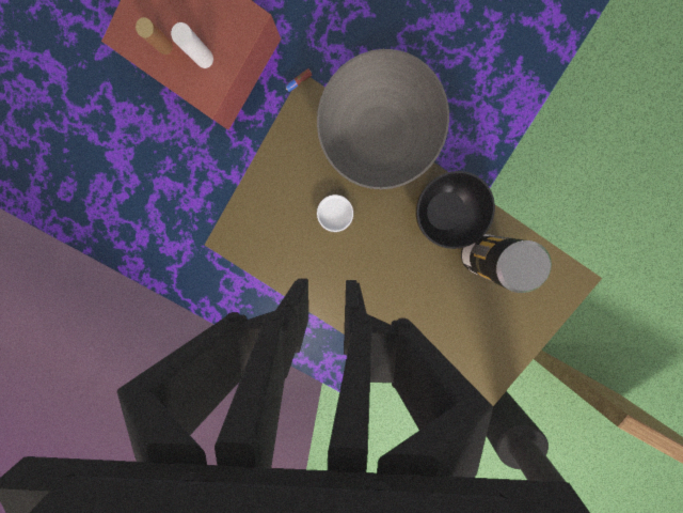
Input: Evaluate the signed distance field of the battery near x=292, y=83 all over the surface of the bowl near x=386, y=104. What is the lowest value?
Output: roughly 56 millimetres
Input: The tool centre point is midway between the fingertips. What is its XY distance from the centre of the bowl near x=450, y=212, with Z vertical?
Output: roughly 171 millimetres
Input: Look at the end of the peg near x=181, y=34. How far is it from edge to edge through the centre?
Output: roughly 25 millimetres
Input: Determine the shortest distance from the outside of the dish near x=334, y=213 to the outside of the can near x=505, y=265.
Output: roughly 187 millimetres
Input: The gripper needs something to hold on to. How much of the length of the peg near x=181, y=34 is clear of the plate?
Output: roughly 51 millimetres
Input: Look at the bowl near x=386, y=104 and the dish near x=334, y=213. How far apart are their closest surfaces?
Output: roughly 35 millimetres
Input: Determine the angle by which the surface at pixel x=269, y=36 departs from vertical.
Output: roughly 0 degrees
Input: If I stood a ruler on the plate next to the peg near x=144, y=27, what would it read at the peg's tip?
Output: roughly 37 millimetres
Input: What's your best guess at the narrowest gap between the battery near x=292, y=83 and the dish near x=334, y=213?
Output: roughly 171 millimetres
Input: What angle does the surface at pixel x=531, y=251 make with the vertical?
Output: roughly 90 degrees
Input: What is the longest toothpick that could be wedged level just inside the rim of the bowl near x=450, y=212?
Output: roughly 106 millimetres
